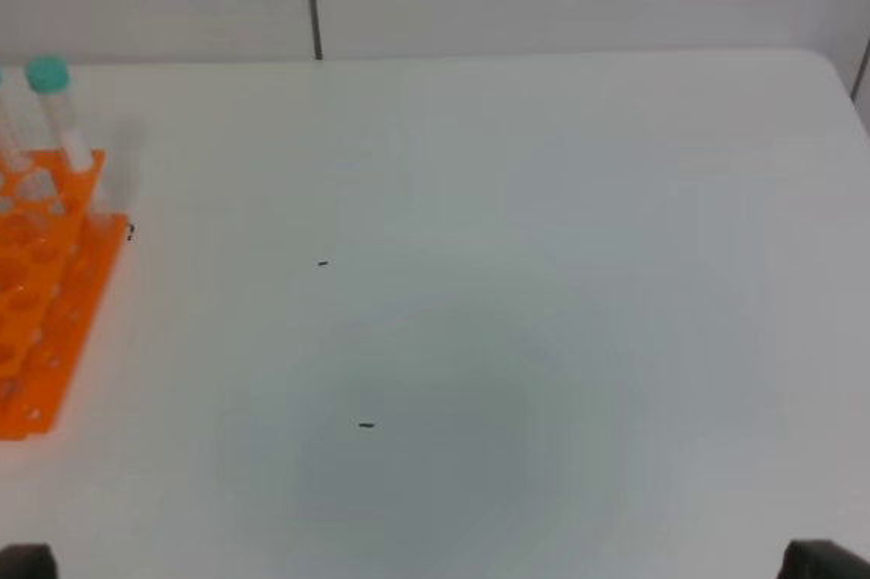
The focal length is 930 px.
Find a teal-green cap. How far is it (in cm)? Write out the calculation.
Pixel: (45, 72)
Edges: (28, 78), (67, 70)
Span in pixels = √((67 − 28)² + (78 − 70)²) = 40 px
Physical span ≈ 2.1 cm
Depth = focal length × physical span ÷ span in pixels = 930 × 2.1 ÷ 40 = 48.8 cm
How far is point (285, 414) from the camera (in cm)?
47.7
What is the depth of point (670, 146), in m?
0.618
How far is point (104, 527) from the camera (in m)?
0.436
